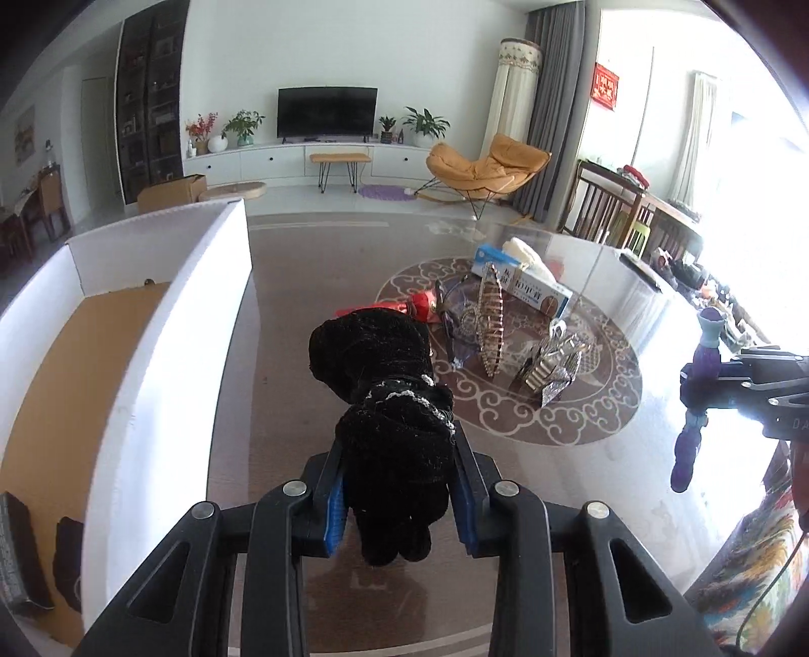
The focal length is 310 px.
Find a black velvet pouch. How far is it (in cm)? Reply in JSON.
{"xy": [386, 404], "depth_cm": 9.7}
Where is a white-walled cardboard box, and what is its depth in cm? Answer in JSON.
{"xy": [167, 354], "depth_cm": 14.1}
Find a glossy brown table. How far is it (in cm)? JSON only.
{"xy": [283, 383], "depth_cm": 25.0}
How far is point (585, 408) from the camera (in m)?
0.267
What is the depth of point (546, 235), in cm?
64.2
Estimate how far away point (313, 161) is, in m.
2.138
